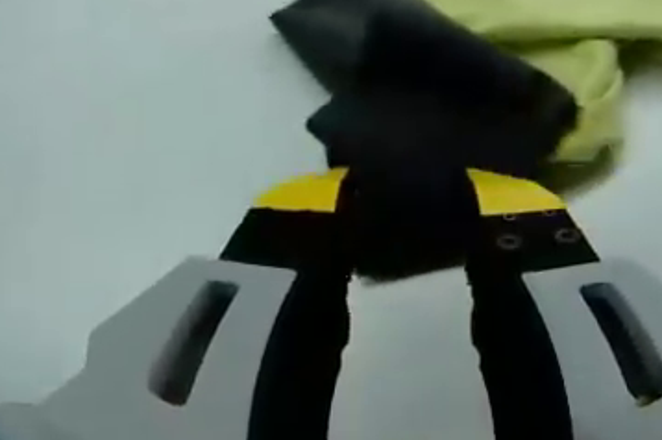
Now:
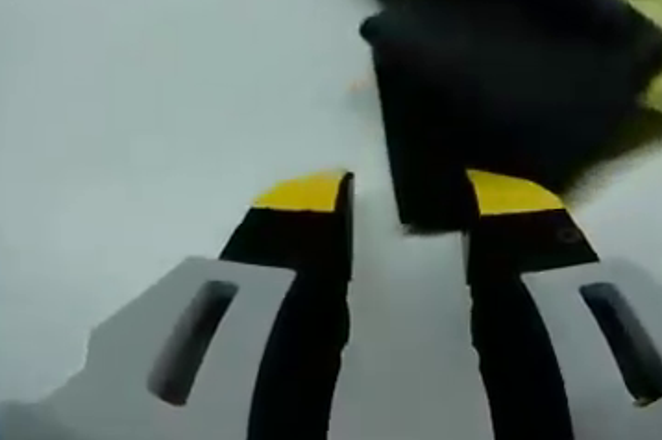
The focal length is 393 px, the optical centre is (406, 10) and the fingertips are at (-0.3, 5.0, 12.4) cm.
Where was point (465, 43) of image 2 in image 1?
[395, 132]
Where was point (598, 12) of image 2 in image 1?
[499, 89]
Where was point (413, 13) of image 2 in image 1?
[349, 109]
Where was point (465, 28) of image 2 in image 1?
[386, 118]
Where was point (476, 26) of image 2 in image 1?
[396, 115]
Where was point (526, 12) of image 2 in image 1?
[438, 97]
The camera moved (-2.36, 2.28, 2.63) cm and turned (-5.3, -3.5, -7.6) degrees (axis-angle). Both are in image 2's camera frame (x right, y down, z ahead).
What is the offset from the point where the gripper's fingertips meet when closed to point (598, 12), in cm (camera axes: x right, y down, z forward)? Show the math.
Same point in image 1: (499, 89)
Lens distortion: too large to triangulate
Depth by eye ≈ 13.3 cm
Right of the camera ≈ 7.1 cm
Down from the camera ≈ 0.1 cm
From the fingertips = (right, down, depth) − fingertips = (7.1, 0.1, 13.3) − (-0.3, 5.0, 12.4) = (7.4, -4.9, 0.9) cm
Between the fingers? no
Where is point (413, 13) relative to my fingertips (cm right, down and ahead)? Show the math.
Same point in image 1: (349, 109)
Lens distortion: small
Corrected for the turn = (349, 109) rotated by (5.3, 3.5, 7.6) degrees = (364, 64)
Shift in y = 64 − 13 = 51 px
Pixels from centre = 64 − 10 = 54 px
Depth = (focal length × move down − pixels from centre × move ahead) / shift = (393 × 2.28 − 54 × 2.63) / 51 = (896.04 − 142.02) / 51 = 754.02 / 51 = 14.8 cm
Right of the camera = (x − centre x) × depth / focal length = (413 − 406) × 14.8 / 393 = 0.3 cm
Down from the camera = (y − centre y) × depth / focal length = (13 − 10) × 14.8 / 393 = 0.1 cm
From the fingertips = (right, down, depth) − fingertips = (0.3, 0.1, 14.8) − (-0.3, 5.0, 12.4) = (0.6, -4.9, 2.4) cm
Between the fingers? no
